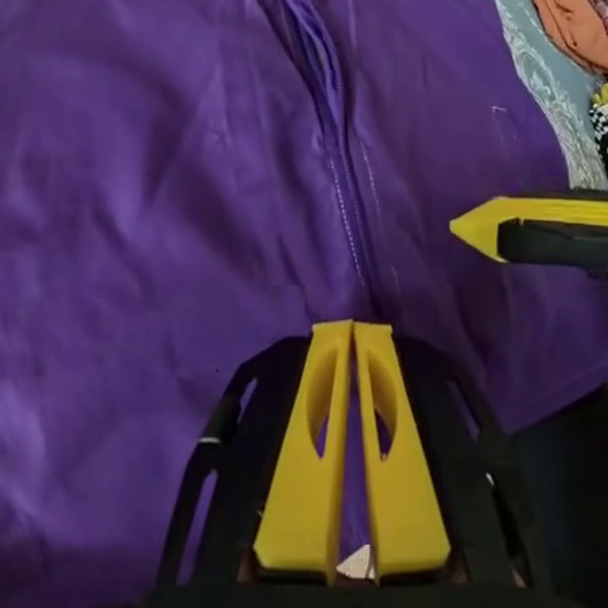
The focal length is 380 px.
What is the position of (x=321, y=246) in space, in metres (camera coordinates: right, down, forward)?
(0.011, -0.037, 0.244)

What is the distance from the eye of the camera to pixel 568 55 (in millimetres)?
694

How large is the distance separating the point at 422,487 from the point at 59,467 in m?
0.18

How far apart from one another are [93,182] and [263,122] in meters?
0.12

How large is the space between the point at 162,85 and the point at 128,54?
35 mm

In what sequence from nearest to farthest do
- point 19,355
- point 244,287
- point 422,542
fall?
point 422,542
point 19,355
point 244,287

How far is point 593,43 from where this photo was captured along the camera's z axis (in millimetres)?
665

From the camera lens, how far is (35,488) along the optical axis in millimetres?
156

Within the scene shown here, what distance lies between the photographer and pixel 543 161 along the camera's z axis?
44.1cm

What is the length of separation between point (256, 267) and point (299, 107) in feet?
0.41

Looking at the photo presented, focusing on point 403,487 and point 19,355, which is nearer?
point 403,487

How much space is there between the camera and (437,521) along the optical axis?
62 mm

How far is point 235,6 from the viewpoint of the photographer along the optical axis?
0.820ft

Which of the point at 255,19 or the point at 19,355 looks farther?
the point at 255,19

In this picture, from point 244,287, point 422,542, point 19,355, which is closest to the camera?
point 422,542

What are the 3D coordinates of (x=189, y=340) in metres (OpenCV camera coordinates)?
(-0.063, 0.019, 0.203)

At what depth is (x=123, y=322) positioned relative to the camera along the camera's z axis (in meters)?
0.19

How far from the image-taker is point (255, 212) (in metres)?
0.23

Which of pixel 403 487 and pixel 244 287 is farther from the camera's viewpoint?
pixel 244 287

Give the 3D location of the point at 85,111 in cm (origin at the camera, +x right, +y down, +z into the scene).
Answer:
(-13.2, -11.6, 19.3)

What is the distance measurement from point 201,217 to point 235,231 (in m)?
0.02

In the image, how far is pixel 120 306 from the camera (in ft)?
0.62
